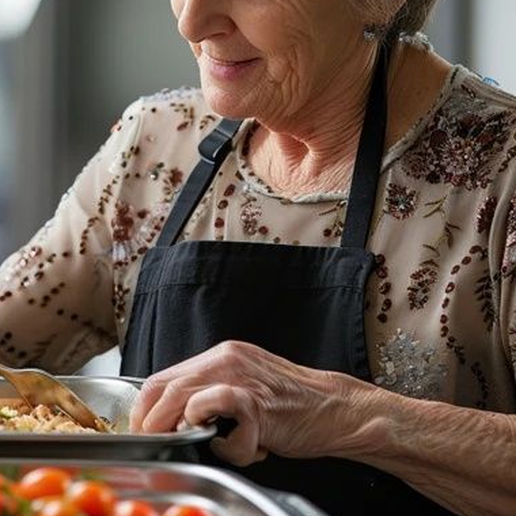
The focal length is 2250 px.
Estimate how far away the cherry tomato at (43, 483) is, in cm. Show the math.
Edge pixels: (16, 486), (70, 480)
Real size: about 3.4 cm
Apparent size = sqrt((70 - 16)^2 + (486 - 480)^2) = 54 px
Depth = focal length * real size / apparent size = 2250 * 3.4 / 54 = 141.7 cm
